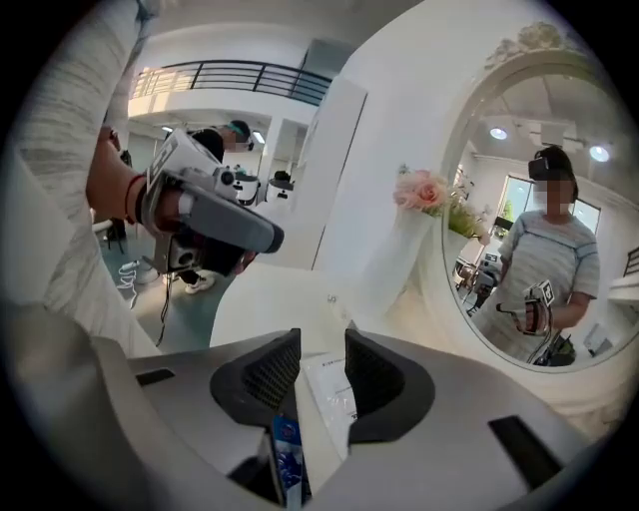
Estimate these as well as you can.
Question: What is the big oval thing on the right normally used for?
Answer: Looking at your reflection

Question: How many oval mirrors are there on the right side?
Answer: One

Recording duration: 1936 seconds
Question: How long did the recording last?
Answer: 1936 seconds

Question: How much distance separates the camera from the spot at (x=329, y=394)?
Answer: 16.0 centimeters.

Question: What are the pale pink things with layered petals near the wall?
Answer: Flowers

